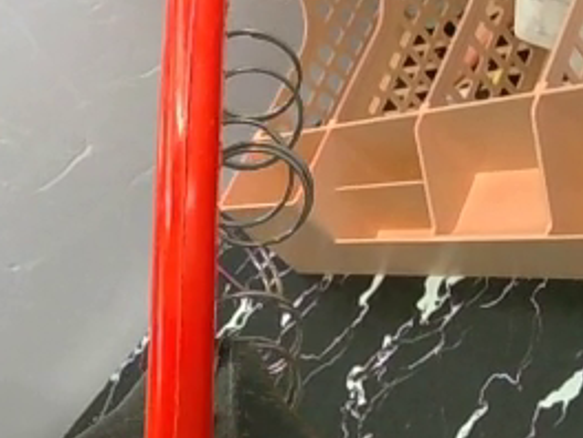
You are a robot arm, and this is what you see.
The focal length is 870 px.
(1) Estimate the distance from the camera to the point at (478, 206). A rough figure will do.
Solution: 55 cm.
(2) Is the point at (160, 5) nearer the camera than the point at (385, 293), or is it the reverse?
Solution: The point at (385, 293).
(3) am i right that the point at (473, 335) is further from camera than the point at (270, 222)
Return a boolean.
Solution: False
